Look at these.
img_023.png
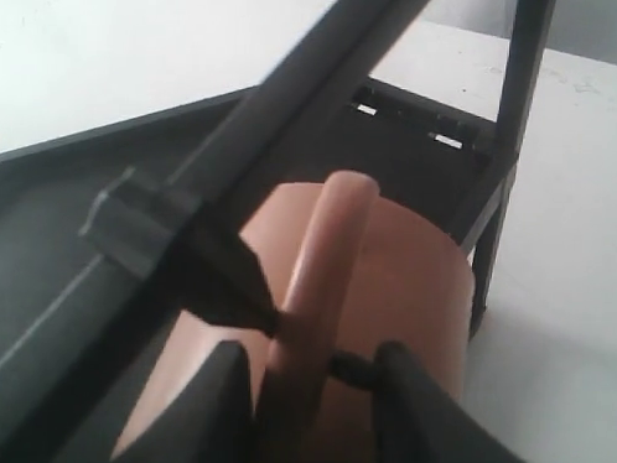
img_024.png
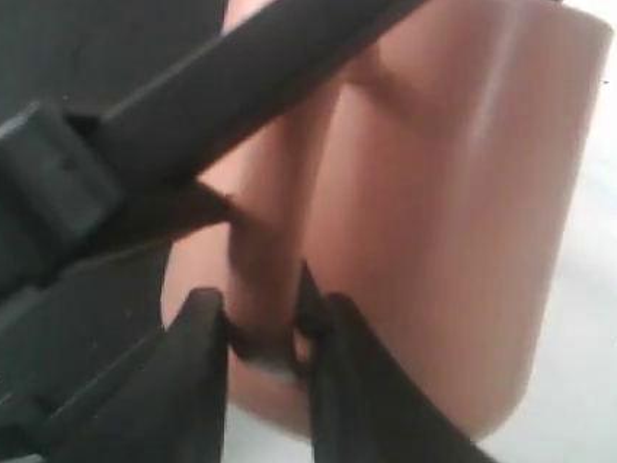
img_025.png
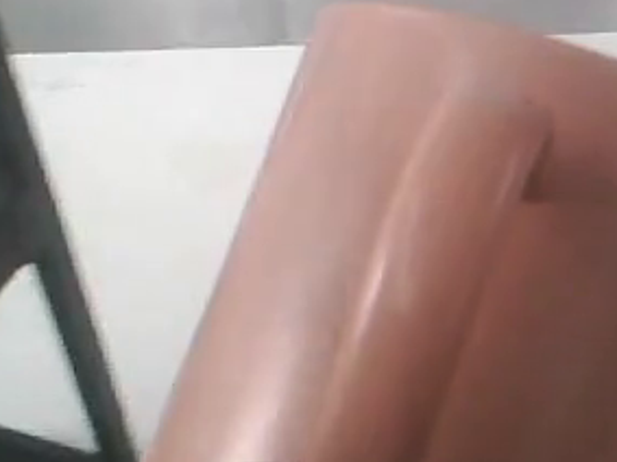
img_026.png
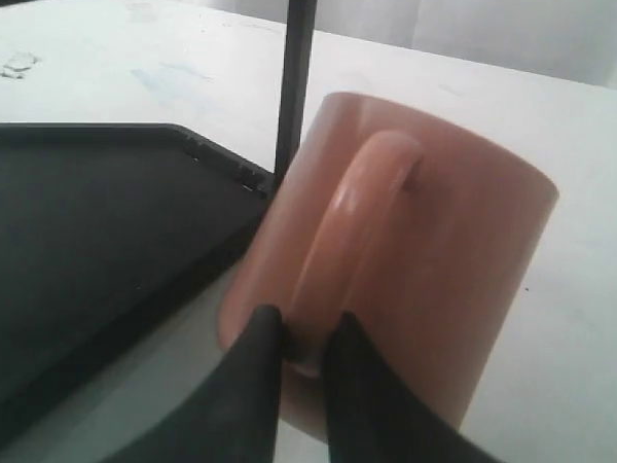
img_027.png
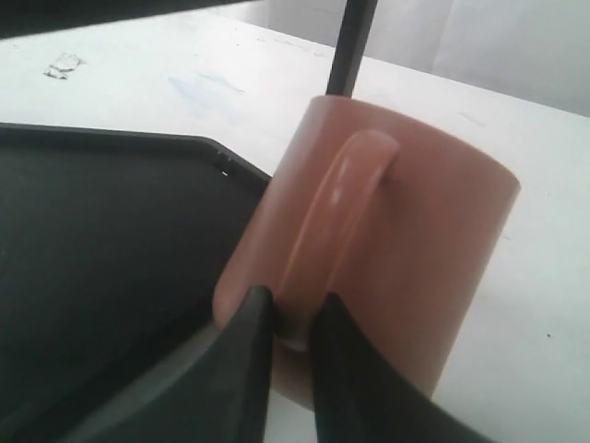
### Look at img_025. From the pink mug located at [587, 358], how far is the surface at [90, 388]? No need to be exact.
28 cm

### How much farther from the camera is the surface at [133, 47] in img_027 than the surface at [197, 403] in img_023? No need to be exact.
42 cm

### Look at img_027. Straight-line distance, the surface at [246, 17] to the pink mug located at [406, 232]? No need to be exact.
66 cm

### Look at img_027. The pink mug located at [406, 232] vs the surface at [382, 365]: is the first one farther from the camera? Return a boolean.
True

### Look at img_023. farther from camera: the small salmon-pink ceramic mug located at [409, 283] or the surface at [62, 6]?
The surface at [62, 6]

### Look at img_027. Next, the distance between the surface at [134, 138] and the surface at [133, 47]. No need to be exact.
24 cm

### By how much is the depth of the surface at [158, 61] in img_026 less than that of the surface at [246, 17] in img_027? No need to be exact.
19 cm

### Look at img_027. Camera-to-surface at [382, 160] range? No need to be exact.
11 cm

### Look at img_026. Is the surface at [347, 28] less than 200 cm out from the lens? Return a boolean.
True

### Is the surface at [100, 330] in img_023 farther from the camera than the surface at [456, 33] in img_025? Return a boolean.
False

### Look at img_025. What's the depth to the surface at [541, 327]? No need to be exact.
12 cm

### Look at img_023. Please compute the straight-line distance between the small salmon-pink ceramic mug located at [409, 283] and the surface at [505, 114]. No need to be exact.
16 cm

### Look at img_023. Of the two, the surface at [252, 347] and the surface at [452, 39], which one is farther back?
The surface at [452, 39]

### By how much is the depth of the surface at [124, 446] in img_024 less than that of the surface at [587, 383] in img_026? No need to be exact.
19 cm

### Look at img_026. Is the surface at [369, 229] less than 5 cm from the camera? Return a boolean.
False

